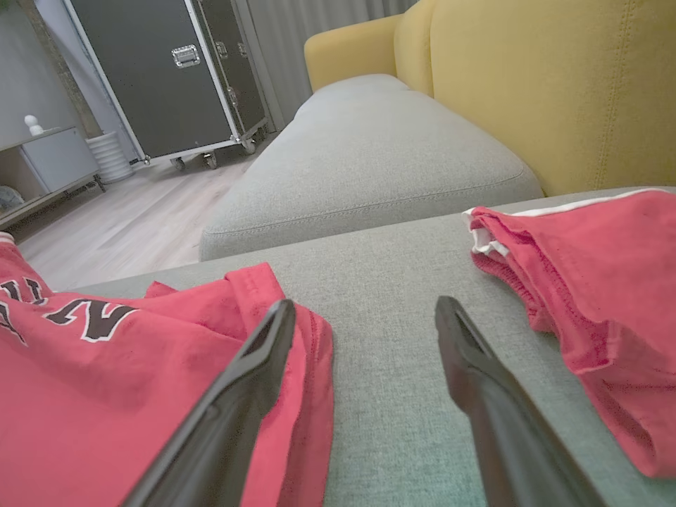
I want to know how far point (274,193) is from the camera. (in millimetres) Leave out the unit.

580

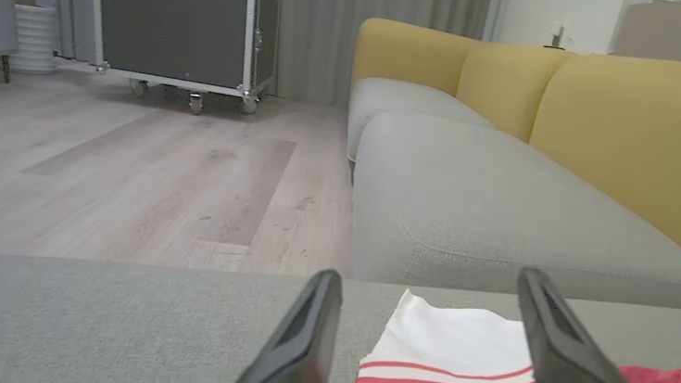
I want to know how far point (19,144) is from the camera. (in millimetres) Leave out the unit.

1781

